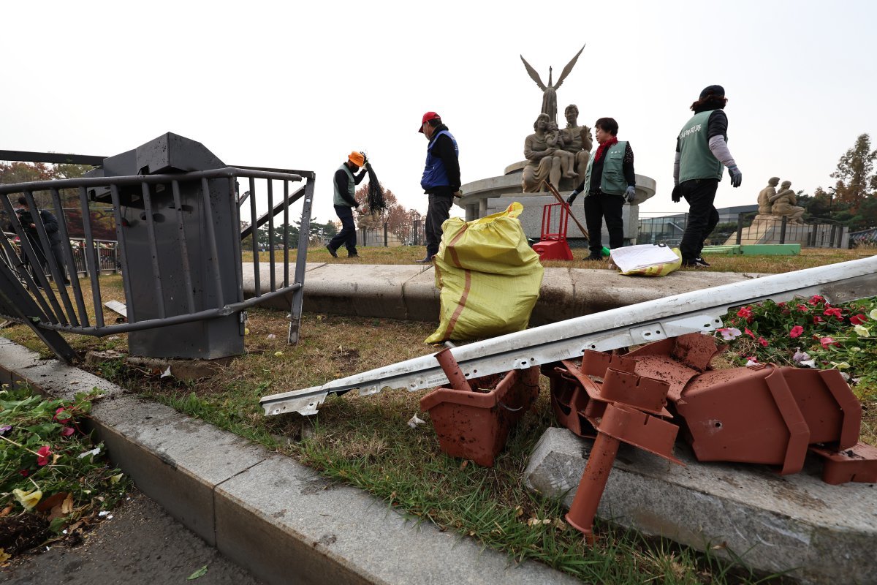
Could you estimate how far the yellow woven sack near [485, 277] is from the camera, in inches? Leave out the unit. 111.8
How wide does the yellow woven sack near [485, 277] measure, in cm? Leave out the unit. 65.8
